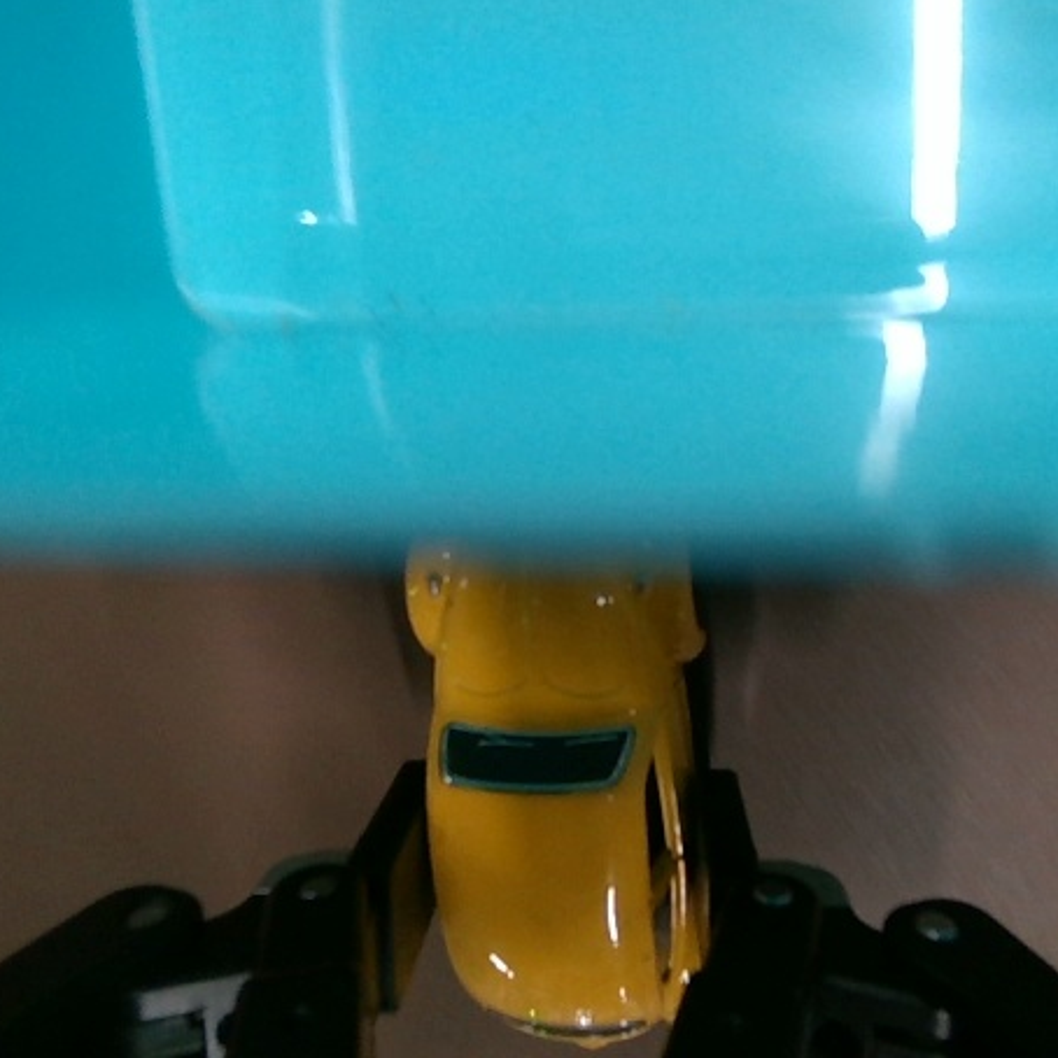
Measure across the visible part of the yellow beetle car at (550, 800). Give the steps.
Real size ≈ 3.7 cm
Opposite edges: (426, 803), (680, 798)
Size in the image = √((680 - 426)² + (803 - 798)²) = 254 px
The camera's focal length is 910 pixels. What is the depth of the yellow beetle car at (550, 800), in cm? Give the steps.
Depth = focal length · real size / size in the image = 910 · 3.7 / 254 = 13.3 cm
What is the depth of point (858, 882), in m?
0.175
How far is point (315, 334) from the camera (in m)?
0.157
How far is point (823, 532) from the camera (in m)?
0.153
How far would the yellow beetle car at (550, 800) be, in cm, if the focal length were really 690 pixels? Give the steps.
Depth = focal length · real size / size in the image = 690 · 3.7 / 254 = 10.1 cm
